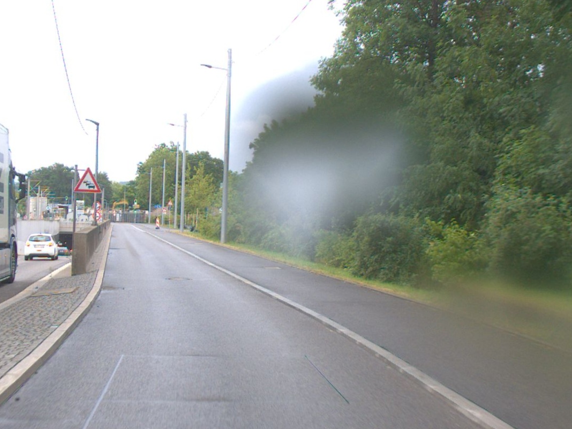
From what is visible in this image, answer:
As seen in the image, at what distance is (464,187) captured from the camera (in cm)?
2321

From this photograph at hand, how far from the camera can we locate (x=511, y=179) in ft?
67.3

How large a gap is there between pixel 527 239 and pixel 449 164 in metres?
10.2

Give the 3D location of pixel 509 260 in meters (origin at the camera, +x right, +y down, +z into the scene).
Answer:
(3.85, 0.76, 15.18)

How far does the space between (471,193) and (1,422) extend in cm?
1814

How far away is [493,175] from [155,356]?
16.5 metres

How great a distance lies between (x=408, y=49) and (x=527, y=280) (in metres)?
17.8

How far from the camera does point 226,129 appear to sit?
51231 mm

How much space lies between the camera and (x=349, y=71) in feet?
113

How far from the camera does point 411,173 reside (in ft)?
85.0

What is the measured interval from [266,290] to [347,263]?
9.63 m

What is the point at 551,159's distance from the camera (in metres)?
19.5

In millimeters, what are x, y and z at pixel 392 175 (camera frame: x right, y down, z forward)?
(3759, -1316, 30729)

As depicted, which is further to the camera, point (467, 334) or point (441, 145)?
point (441, 145)

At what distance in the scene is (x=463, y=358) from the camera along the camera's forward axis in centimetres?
990

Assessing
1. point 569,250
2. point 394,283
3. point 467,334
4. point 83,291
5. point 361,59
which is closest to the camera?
point 467,334

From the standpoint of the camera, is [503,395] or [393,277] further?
[393,277]

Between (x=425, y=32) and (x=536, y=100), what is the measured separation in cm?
828

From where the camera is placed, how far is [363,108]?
113 ft

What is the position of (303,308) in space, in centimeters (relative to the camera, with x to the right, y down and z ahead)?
(31, 159, 1541)

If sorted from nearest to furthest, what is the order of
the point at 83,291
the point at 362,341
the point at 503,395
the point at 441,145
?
the point at 503,395
the point at 362,341
the point at 83,291
the point at 441,145

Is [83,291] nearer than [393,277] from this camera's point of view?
Yes

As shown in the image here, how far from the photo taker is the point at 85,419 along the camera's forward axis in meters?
6.87
